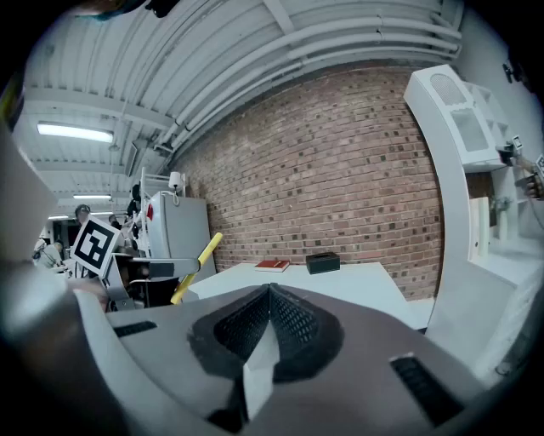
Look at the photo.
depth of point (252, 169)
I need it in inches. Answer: The camera is 45.3 inches from point (252, 169).
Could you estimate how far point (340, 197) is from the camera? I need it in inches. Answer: Close to 32.4 inches.
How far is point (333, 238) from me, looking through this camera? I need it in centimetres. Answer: That's 85.4 centimetres.
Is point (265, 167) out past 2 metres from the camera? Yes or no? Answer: No.
